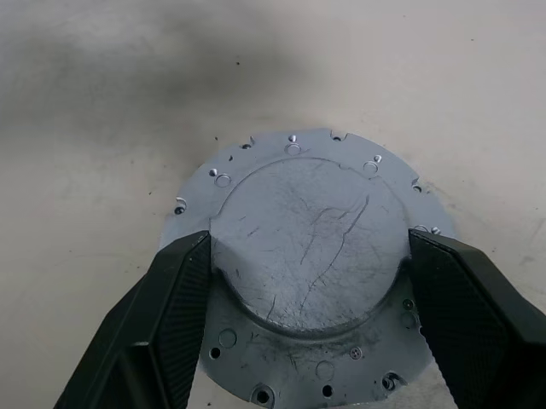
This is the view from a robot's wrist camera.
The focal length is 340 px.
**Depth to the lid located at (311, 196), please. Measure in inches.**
about 4.0 in

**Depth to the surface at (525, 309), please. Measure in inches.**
about 2.4 in

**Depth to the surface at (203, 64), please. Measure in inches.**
about 7.2 in

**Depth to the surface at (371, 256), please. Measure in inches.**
about 3.7 in

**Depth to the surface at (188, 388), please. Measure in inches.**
about 2.9 in

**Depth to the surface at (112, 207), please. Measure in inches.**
about 5.8 in

